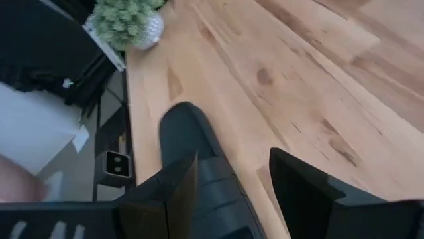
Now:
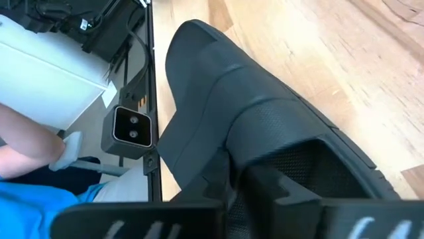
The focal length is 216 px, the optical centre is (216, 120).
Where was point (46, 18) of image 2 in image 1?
[35, 82]
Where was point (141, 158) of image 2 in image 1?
[123, 186]
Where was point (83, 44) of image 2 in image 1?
[65, 98]
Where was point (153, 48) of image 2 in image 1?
[130, 104]
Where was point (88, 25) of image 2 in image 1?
[71, 84]
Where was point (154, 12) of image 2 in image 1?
[129, 79]
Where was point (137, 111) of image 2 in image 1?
[119, 152]
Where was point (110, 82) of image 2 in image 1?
[82, 126]
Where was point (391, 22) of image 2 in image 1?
[254, 98]
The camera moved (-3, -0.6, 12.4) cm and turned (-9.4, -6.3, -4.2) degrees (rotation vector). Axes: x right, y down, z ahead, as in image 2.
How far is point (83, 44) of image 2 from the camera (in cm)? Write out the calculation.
Same point in image 1: (65, 98)
Lens distortion: small
With the camera's turn undone = (65, 98) rotated by (9.4, 6.3, 4.2) degrees = (97, 54)
Parallax in x = 97 - 83 = 14 px
Pixels from centre = 97 - 216 = -119 px
Depth = (focal length * move right - pixels from centre * move ahead) / parallax = (216 * (-3) - (-119) * 12.4) / 14 = (-648 - (-1475.6)) / 14 = 827.6 / 14 = 59.1 cm
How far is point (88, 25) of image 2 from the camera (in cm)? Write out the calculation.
Same point in image 1: (71, 84)
Lens distortion: small
With the camera's turn undone = (71, 84) rotated by (9.4, 6.3, 4.2) degrees = (102, 40)
Parallax in y = 40 - 25 = 15 px
Pixels from centre = 40 - 120 = -80 px
Depth = (focal length * move down - pixels from centre * move ahead) / parallax = (216 * (-0.6) - (-80) * 12.4) / 15 = (-129.6 - (-992)) / 15 = 862.4 / 15 = 57.5 cm
